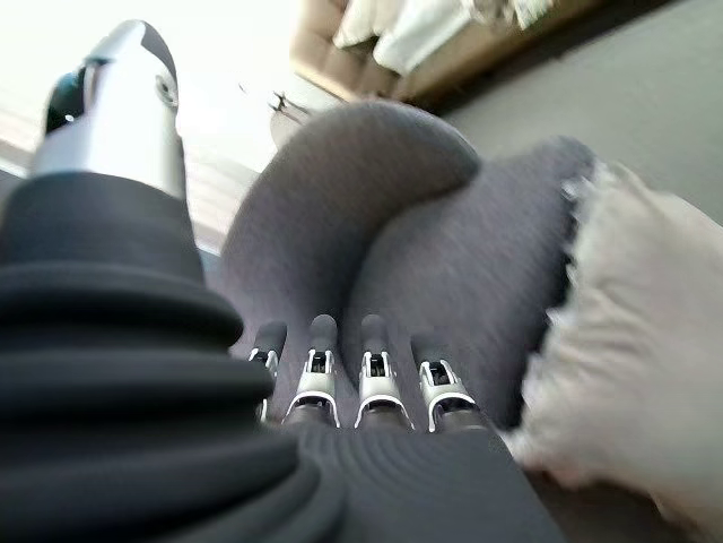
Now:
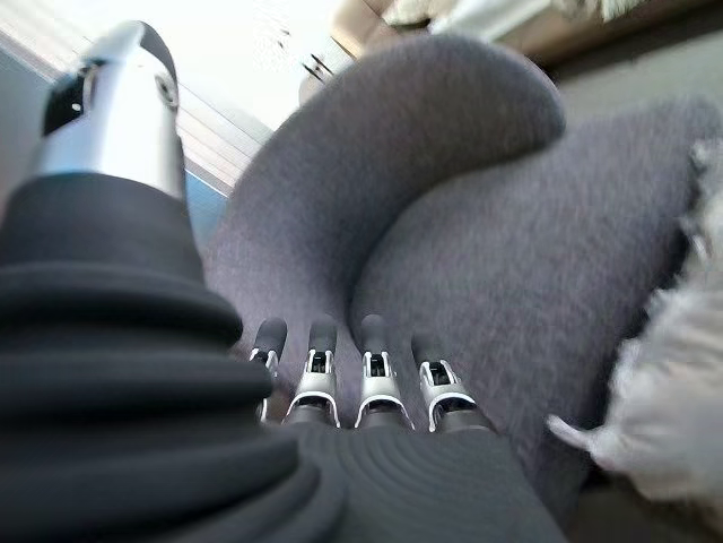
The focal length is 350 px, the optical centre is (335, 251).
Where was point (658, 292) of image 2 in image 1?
[547, 314]
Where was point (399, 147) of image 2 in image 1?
[355, 190]
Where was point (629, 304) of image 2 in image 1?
[529, 326]
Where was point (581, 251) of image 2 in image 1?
[490, 285]
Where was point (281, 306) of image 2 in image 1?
hidden
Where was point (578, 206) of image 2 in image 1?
[487, 244]
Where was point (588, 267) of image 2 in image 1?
[495, 298]
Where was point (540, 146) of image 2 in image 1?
[462, 183]
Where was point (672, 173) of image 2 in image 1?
[550, 213]
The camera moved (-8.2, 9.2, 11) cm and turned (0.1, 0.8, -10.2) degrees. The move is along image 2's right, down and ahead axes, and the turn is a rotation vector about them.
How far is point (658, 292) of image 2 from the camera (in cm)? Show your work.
In image 1: (547, 314)
Lens distortion: too large to triangulate
Depth by eye ≈ 39.9 cm
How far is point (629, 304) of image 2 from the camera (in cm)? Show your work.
In image 1: (529, 326)
Lens distortion: too large to triangulate
Depth by eye ≈ 40.1 cm
